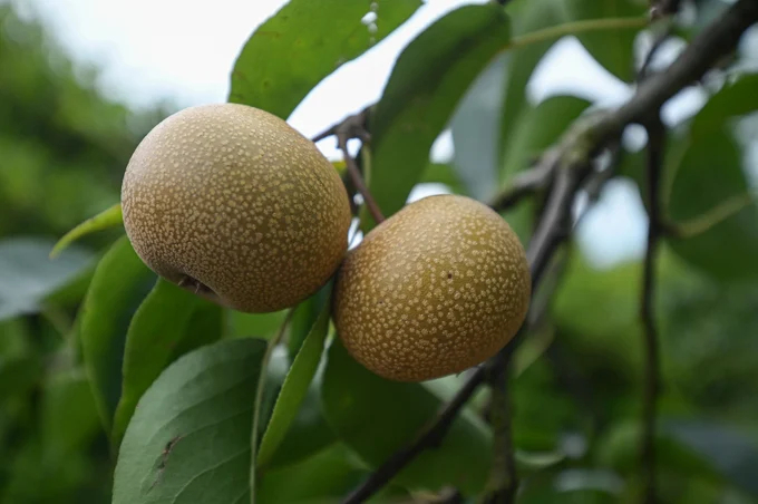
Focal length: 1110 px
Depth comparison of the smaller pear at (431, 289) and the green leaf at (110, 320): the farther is the green leaf.
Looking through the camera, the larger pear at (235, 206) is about 342 mm away.
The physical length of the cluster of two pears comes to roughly 136 mm.
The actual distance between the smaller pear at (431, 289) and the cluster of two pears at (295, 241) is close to 46 mm.
